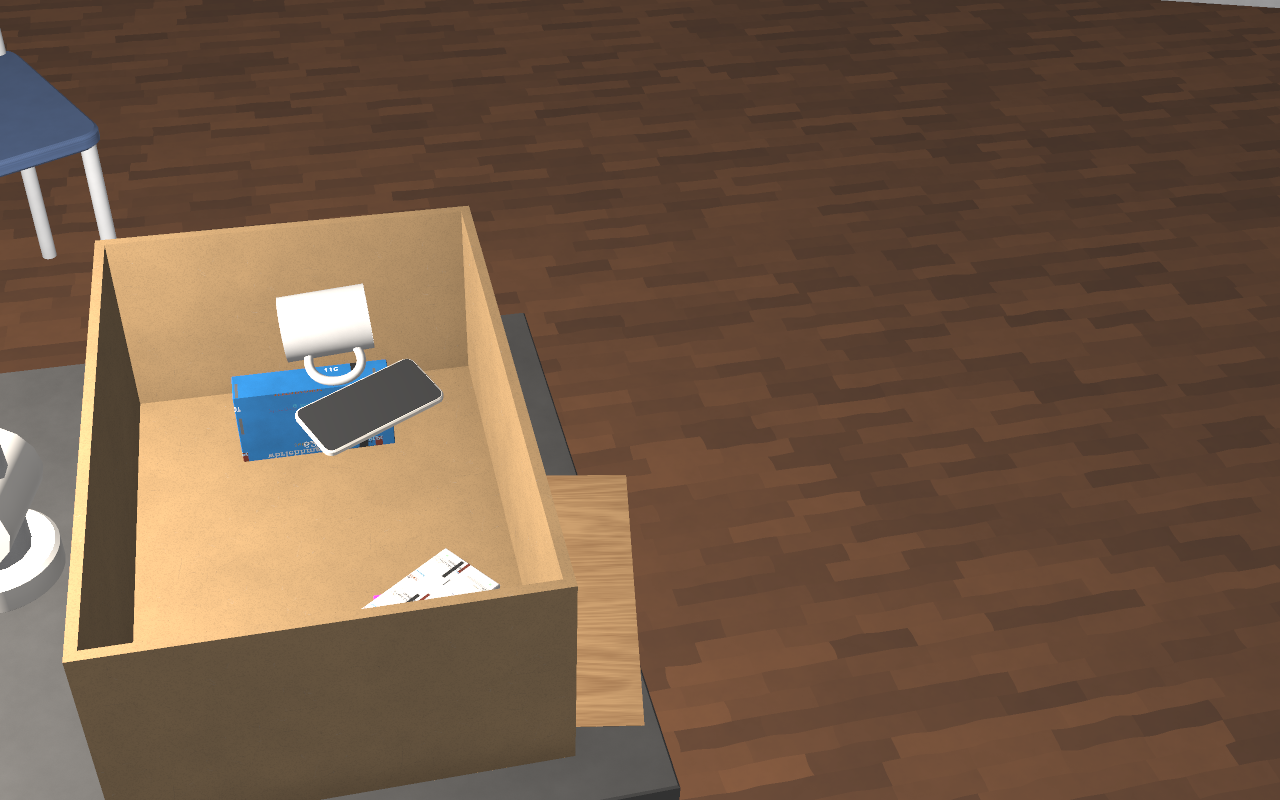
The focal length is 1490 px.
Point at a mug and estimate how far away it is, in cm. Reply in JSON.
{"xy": [326, 328], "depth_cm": 158.3}
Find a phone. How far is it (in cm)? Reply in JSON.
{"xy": [368, 406], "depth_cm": 157.3}
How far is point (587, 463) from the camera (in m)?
2.668
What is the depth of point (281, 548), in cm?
153.8
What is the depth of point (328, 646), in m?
1.187
